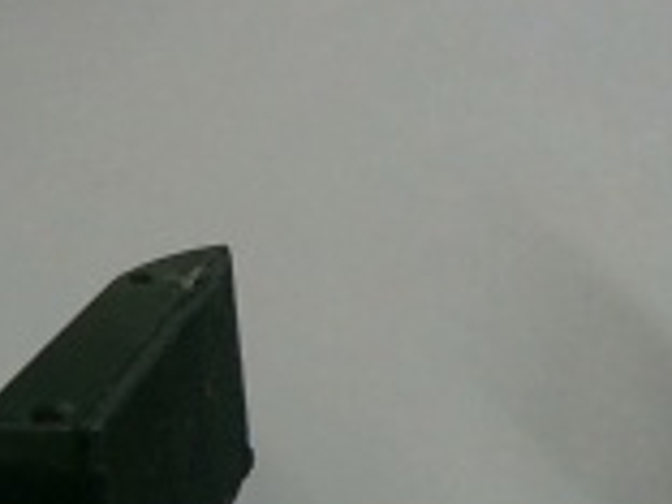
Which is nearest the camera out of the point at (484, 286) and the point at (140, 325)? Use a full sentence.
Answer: For the point at (484, 286) versus the point at (140, 325), closer to the camera is the point at (140, 325).
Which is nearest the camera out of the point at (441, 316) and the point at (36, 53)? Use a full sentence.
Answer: For the point at (441, 316) versus the point at (36, 53), closer to the camera is the point at (441, 316).
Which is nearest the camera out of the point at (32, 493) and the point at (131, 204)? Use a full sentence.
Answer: For the point at (32, 493) versus the point at (131, 204), closer to the camera is the point at (32, 493).
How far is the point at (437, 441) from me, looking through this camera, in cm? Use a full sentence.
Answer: The point at (437, 441) is at a depth of 14.4 centimetres.
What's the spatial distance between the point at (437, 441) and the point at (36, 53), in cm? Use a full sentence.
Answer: Taking depth into account, the point at (437, 441) and the point at (36, 53) are 14.6 centimetres apart.
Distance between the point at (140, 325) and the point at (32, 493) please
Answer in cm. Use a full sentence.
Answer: Taking depth into account, the point at (140, 325) and the point at (32, 493) are 2.0 centimetres apart.
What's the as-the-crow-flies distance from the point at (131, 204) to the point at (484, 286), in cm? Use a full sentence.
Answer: From the point at (131, 204) to the point at (484, 286) it is 8.0 centimetres.
